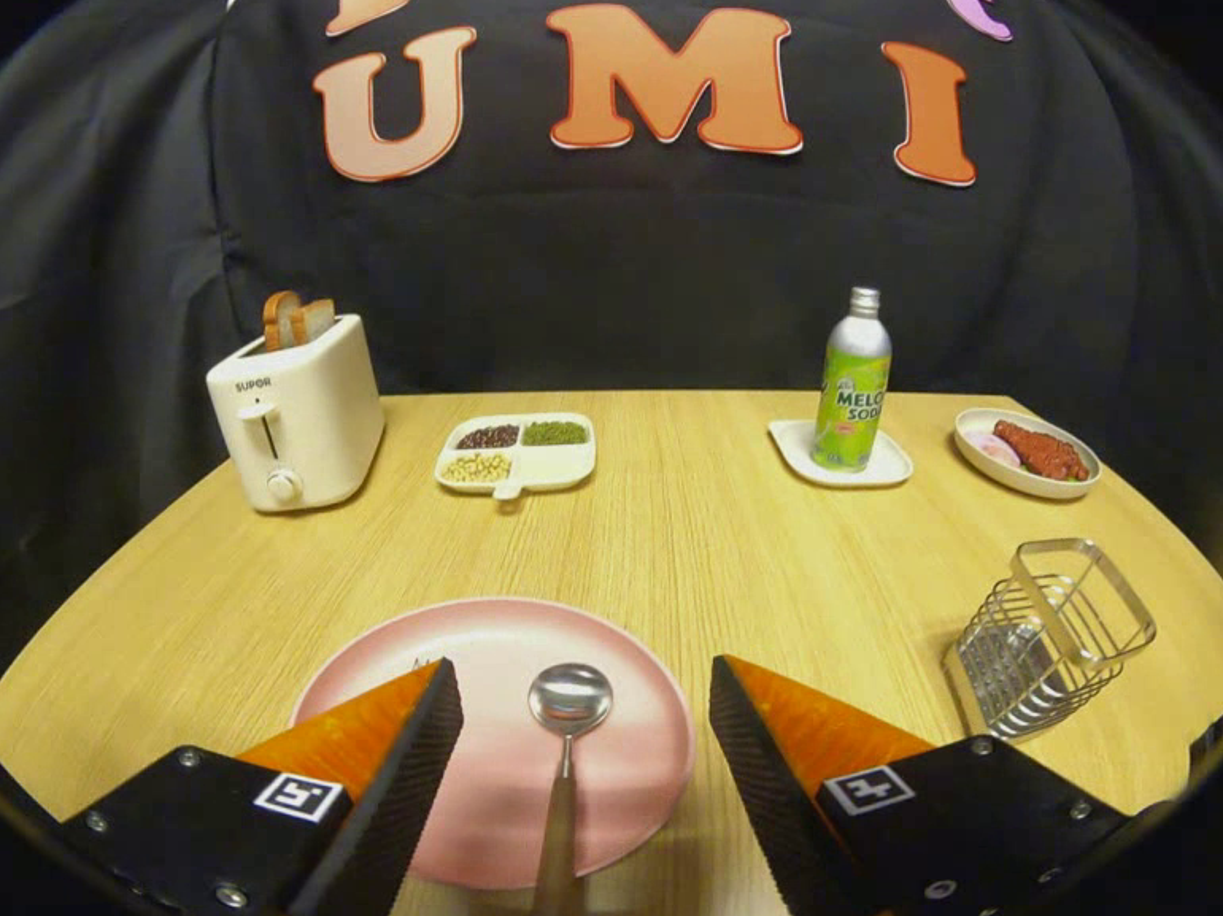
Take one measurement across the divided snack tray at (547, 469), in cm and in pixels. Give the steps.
Physical size ≈ 15.7 cm
Opposite edges: (438, 460), (595, 452)
Apparent size = √((595 − 438)² + (460 − 452)²) = 157 px
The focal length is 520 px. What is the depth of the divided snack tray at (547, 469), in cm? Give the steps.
Distance = focal length × physical size / apparent size = 520 × 15.7 / 157 = 52.0 cm
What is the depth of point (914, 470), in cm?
45.3
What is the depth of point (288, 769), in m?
0.074
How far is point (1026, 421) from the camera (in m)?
0.477
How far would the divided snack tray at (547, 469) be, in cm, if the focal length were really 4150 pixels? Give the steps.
Distance = focal length × physical size / apparent size = 4150 × 15.7 / 157 = 415.0 cm
